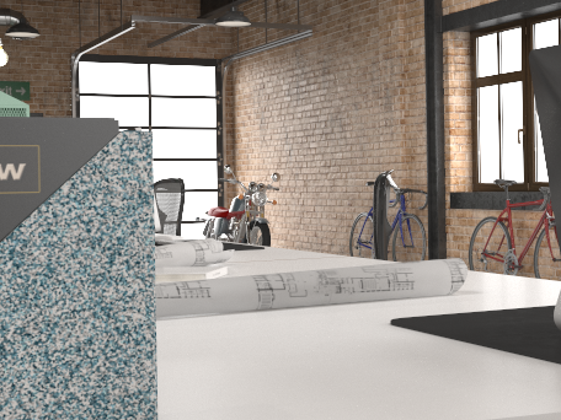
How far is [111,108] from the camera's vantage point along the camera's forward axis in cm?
1623

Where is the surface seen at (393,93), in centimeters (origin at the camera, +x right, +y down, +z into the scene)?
(125, -129, 1198)

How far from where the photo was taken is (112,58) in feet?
53.2

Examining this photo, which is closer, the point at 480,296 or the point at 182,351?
the point at 182,351

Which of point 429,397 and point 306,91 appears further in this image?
point 306,91

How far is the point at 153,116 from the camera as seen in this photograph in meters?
16.5

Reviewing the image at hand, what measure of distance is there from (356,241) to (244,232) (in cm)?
142

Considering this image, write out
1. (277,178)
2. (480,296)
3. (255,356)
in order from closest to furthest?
(255,356) → (480,296) → (277,178)

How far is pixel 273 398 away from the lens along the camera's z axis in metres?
1.32

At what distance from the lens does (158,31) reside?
16465mm

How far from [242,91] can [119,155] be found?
15711 millimetres

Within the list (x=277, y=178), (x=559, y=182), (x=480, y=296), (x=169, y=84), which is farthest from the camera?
(x=169, y=84)

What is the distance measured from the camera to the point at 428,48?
1123 centimetres

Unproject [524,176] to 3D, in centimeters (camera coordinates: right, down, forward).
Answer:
(233, -32, 1023)

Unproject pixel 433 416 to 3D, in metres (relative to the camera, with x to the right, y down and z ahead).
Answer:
(0.17, 0.23, 1.19)

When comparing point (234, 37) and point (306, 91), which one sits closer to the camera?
point (306, 91)

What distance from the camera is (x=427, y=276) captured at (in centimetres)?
240

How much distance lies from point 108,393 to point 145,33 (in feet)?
52.2

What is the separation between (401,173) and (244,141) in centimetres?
501

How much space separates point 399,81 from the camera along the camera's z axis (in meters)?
11.8

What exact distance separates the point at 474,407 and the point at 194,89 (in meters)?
15.7

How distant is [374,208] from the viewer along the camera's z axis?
202 inches

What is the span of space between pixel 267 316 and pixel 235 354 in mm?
470
